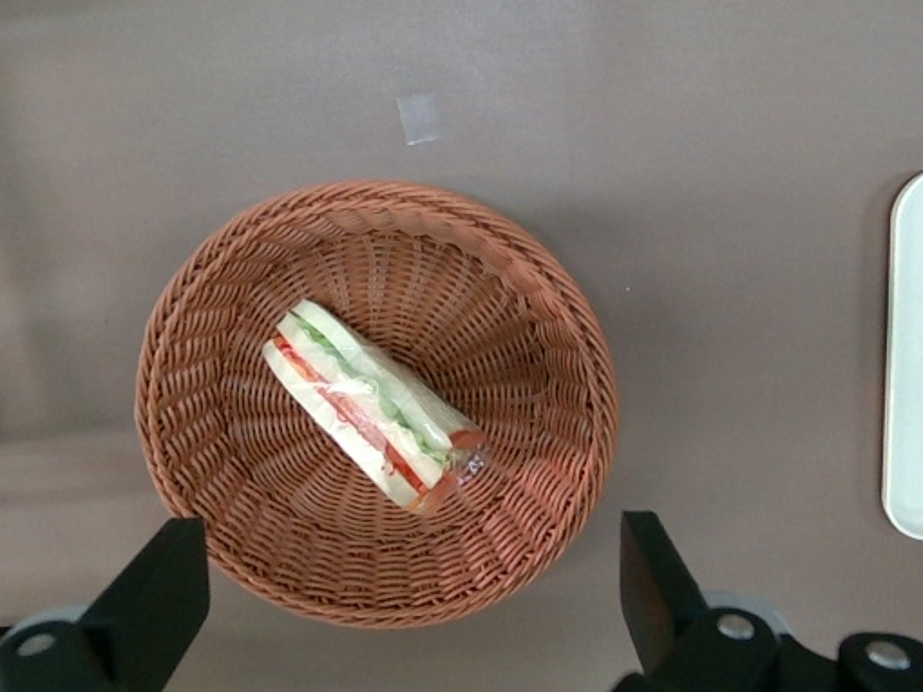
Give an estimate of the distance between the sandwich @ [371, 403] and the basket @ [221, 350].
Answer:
Around 13.6 centimetres.
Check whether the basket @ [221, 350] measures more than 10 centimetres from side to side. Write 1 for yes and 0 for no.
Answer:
1
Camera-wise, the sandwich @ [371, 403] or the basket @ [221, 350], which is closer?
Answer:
The sandwich.
